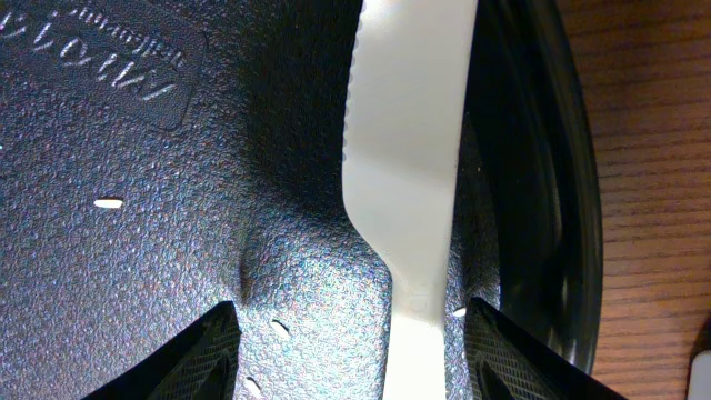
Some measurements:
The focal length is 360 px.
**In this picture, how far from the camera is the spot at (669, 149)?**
3.6 inches.

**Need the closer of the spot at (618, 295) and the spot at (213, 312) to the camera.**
The spot at (213, 312).

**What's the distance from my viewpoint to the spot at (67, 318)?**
4.2 inches.

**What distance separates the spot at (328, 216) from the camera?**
3.8 inches.

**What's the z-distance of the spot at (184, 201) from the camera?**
3.7 inches.

